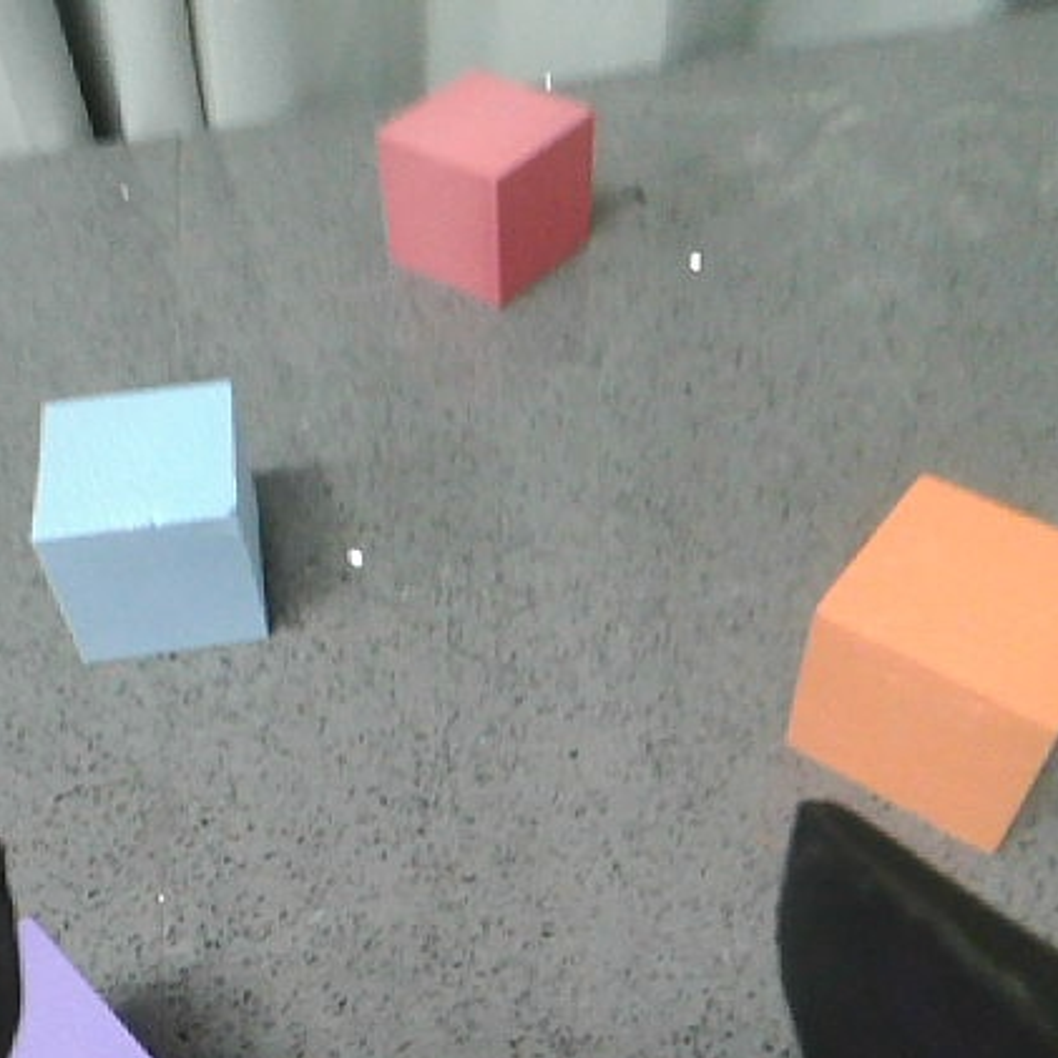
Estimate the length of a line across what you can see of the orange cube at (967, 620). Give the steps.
True span ≈ 8.2 cm
Opposite edges: (873, 791), (1025, 516)
Span in the image = √((1025 - 873)² + (791 - 516)²) = 314 px
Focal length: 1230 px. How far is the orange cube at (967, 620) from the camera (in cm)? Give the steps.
Depth = focal length × true span / span in the image = 1230 × 8.2 / 314 = 32.1 cm
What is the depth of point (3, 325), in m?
0.523
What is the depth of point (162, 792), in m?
0.364
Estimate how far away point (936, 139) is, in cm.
55.1
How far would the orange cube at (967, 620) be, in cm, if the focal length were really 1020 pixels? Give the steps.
Depth = focal length × true span / span in the image = 1020 × 8.2 / 314 = 26.6 cm
